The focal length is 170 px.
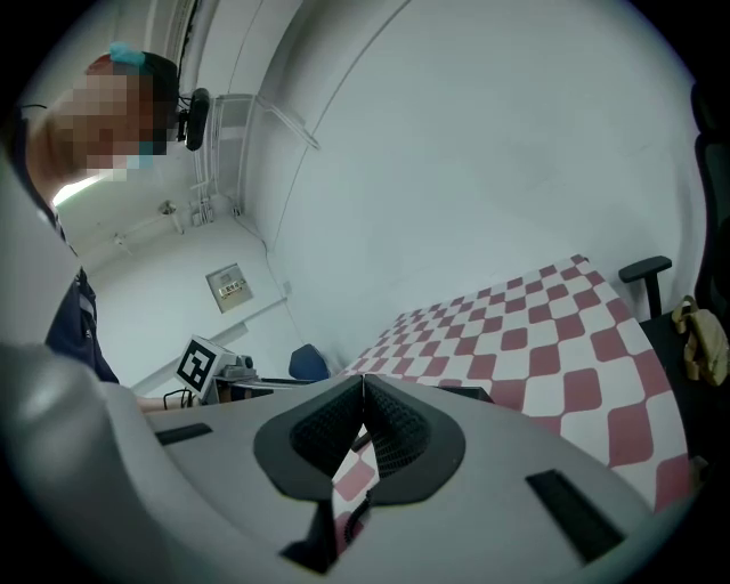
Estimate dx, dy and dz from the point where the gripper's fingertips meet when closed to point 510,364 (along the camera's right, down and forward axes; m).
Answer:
(0.326, 0.109, 0.187)

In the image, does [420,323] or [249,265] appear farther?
[249,265]

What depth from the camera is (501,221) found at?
1.796ft

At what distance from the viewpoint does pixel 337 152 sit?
2.892 feet

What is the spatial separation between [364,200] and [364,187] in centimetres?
7.1

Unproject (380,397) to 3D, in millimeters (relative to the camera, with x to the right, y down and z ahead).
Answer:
(9, 61, 89)

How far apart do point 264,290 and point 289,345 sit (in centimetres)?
82.2

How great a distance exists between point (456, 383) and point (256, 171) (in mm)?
2507

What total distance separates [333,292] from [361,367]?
3.031 ft

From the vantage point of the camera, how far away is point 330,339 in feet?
6.737

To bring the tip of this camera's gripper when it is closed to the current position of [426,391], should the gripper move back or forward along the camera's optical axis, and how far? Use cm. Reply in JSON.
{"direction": "back", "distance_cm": 2.5}

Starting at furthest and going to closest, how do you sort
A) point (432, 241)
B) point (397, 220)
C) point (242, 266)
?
point (242, 266) → point (397, 220) → point (432, 241)

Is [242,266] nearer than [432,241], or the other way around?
[432,241]

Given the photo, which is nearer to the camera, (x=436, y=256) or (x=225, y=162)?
(x=436, y=256)

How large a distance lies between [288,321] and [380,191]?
6.695ft

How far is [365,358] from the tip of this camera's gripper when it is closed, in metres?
0.747

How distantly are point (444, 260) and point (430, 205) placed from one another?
0.267 m

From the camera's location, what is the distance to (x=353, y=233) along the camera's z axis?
1093 millimetres

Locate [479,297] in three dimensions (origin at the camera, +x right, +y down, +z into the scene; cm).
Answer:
(50.3, 2.8, 67.3)

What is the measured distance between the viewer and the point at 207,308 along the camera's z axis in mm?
1689

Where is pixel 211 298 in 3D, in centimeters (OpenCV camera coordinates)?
(-193.1, 9.6, 174.8)

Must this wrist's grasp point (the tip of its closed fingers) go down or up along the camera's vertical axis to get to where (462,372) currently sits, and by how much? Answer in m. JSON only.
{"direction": "down", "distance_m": 0.151}

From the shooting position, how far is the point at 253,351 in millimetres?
1912

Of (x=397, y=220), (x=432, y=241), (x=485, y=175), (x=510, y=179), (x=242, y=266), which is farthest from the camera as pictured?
(x=242, y=266)

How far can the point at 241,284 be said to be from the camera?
200.2cm

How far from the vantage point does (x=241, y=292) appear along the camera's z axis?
1.981m

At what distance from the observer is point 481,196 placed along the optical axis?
55.6cm
